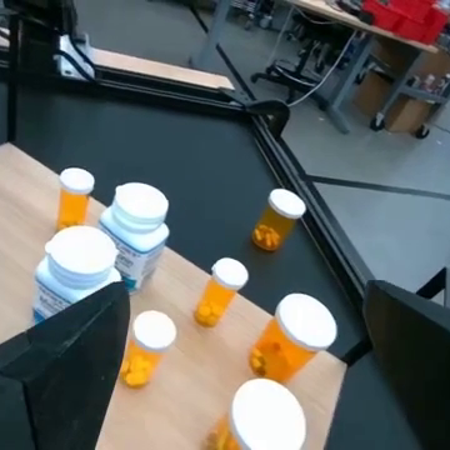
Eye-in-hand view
[INFO] the white bottle at (131, 219) depth along approach from the gripper tips: 0.18 m
[INFO] the small orange bottle at (228, 273) depth along approach from the gripper tips: 0.18 m
[INFO] the white bottle at (131, 219) sideways distance from gripper: left 0.07 m
